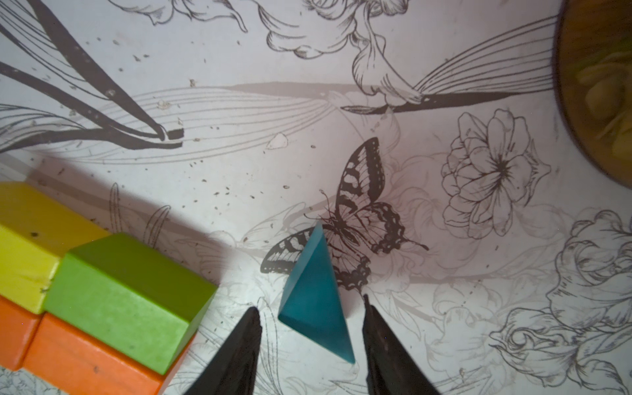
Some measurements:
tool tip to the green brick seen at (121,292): 0.084 m
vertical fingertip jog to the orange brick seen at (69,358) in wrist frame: 0.019 m down
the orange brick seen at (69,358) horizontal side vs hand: Left
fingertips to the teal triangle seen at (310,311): 0.004 m
